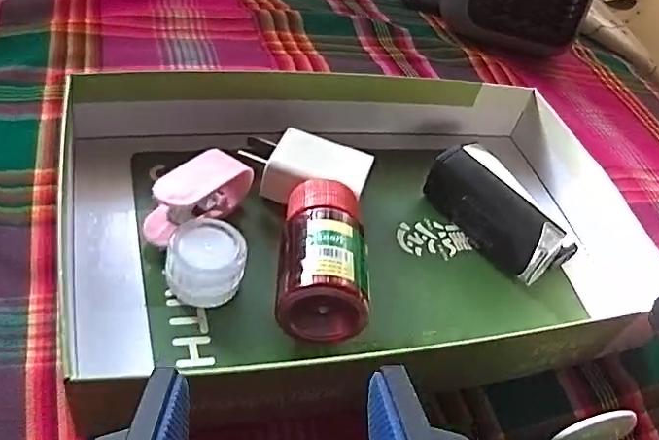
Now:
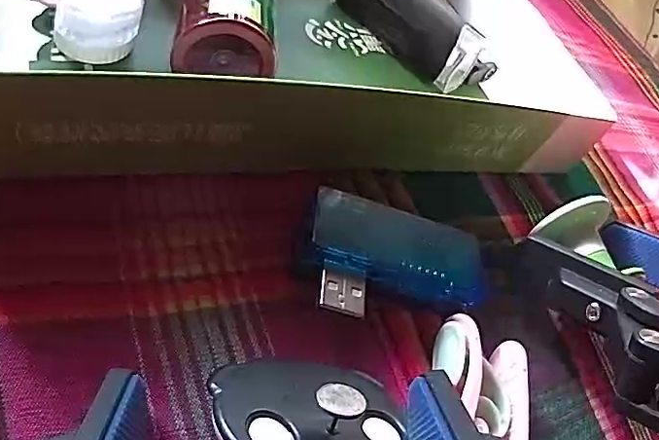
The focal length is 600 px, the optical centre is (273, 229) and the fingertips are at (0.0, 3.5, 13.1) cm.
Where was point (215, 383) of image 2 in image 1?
out of view
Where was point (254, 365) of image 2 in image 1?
out of view
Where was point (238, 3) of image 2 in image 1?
[333, 260]
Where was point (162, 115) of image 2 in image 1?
[271, 389]
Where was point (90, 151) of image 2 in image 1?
[211, 414]
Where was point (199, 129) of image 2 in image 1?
[303, 395]
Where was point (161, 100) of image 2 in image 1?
[269, 380]
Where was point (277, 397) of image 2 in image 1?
out of view
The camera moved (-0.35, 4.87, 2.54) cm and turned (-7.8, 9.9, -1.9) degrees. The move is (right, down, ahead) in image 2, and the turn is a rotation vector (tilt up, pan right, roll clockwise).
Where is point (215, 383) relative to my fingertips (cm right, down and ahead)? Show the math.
Match in image 1: out of view, so can't triangulate
Depth by eye ≈ 12.1 cm
Right of the camera = (x − centre x) × depth / focal length = (215 − 273) × 12.1 / 600 = -1.2 cm
Down from the camera = (y − centre y) × depth / focal length = (383 − 229) × 12.1 / 600 = 3.1 cm
Offset = (right, down, depth) − fingertips = (-1.2, 3.1, 12.1) − (0.0, 3.5, 13.1) = (-1.2, -0.4, -1.0) cm
Between the fingers? yes
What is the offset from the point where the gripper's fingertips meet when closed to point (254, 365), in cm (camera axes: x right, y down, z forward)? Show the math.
Match in image 1: out of view, so can't triangulate
Depth by eye ≈ 12.7 cm
Right of the camera = (x − centre x) × depth / focal length = (254 − 273) × 12.7 / 600 = -0.4 cm
Down from the camera = (y − centre y) × depth / focal length = (365 − 229) × 12.7 / 600 = 2.9 cm
Offset = (right, down, depth) − fingertips = (-0.4, 2.9, 12.7) − (0.0, 3.5, 13.1) = (-0.4, -0.6, -0.4) cm
Between the fingers? yes
